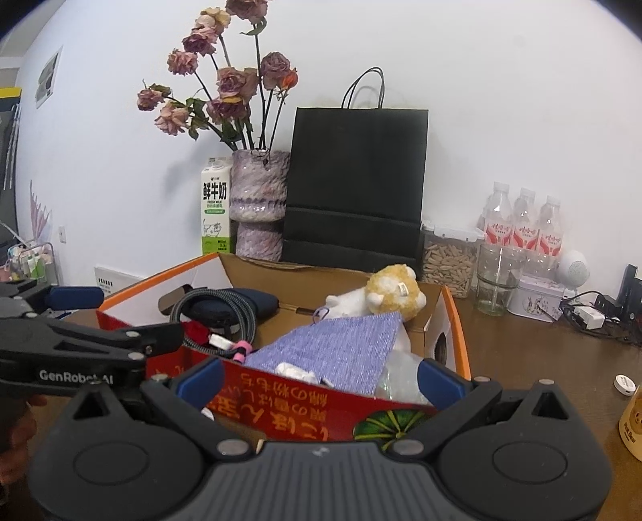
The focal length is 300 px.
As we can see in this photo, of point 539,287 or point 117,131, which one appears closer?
point 539,287

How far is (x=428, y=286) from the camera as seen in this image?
36.0cm

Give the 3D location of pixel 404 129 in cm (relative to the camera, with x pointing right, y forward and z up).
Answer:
(14.0, 44.0, 27.0)

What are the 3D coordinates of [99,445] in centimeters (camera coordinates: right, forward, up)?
(-4.8, 4.4, -3.4)

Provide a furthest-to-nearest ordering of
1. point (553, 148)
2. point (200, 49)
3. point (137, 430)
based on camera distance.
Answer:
point (553, 148), point (200, 49), point (137, 430)

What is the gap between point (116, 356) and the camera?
9.8 centimetres

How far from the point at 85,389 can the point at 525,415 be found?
0.415 feet

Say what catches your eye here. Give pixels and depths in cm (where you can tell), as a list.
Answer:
- dark blue pouch [256, 301]
- glass [496, 281]
- braided grey cable [248, 321]
- purple cloth [340, 348]: 25.7 cm

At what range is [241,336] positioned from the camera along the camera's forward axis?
0.293m

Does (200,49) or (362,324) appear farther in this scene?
(200,49)

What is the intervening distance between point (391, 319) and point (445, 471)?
179 mm

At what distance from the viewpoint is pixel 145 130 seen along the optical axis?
745 mm

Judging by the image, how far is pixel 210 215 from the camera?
0.636 m

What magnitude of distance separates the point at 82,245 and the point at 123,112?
66.3 centimetres

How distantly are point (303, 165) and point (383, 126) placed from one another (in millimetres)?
166

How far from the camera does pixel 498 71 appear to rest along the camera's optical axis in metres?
0.420

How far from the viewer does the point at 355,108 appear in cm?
55.6

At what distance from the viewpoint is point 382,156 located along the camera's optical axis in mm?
472
